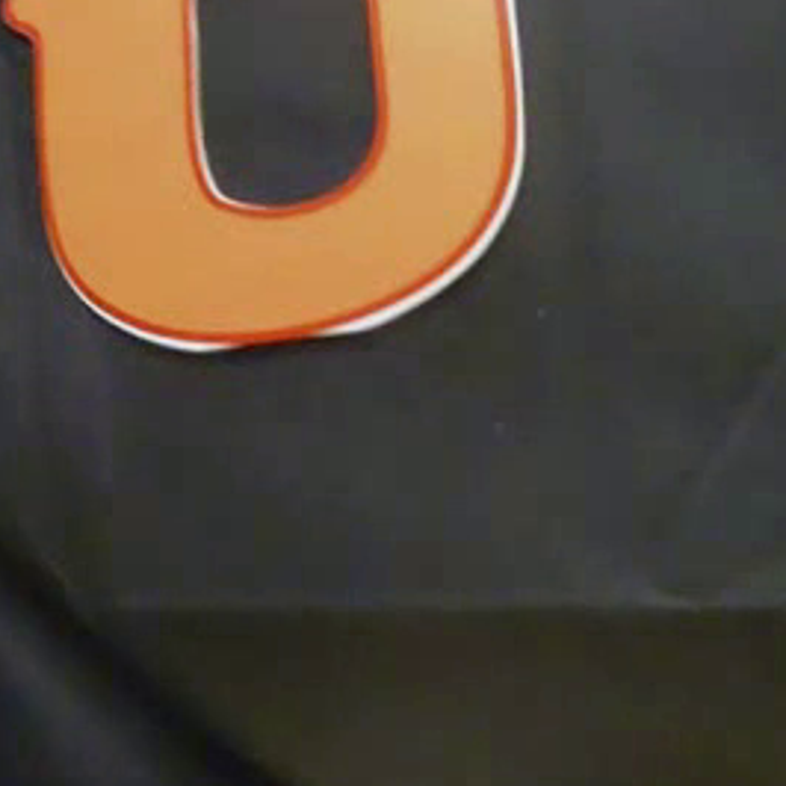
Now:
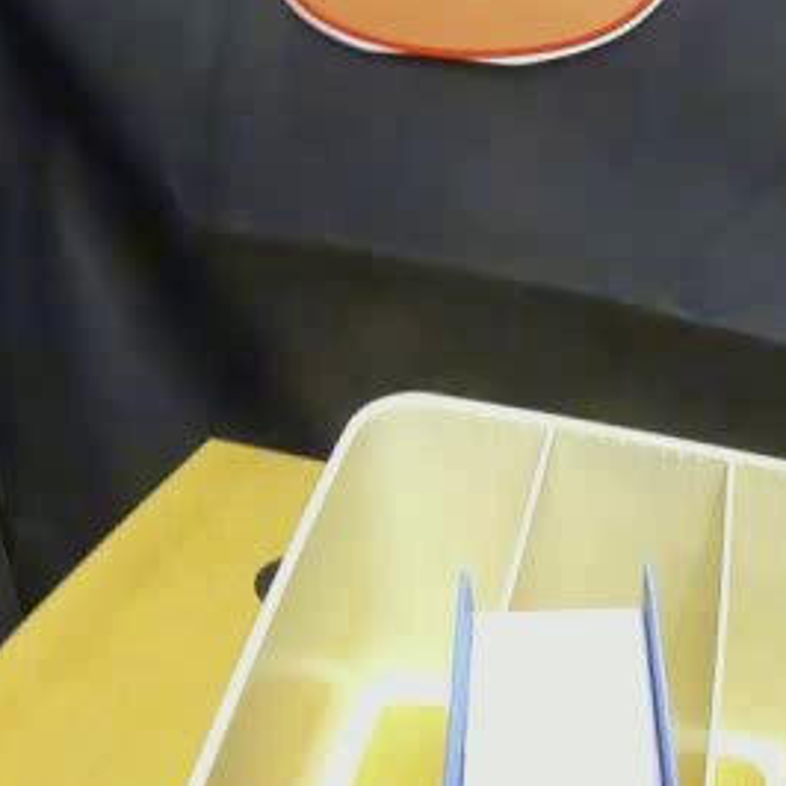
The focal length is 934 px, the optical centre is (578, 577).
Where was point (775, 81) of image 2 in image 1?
[696, 257]
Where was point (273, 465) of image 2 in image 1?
out of view
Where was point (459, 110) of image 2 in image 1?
[330, 403]
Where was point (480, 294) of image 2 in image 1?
[432, 617]
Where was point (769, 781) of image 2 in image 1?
out of view
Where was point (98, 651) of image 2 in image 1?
out of view
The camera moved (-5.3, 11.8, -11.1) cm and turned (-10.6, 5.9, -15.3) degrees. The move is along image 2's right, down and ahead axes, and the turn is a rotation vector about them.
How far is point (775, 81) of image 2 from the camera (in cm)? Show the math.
In image 1: (696, 257)
Lens distortion: too large to triangulate
Depth by eye ≈ 47.8 cm
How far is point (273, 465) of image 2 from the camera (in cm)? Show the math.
In image 1: out of view, so can't triangulate
Depth by eye ≈ 67.5 cm
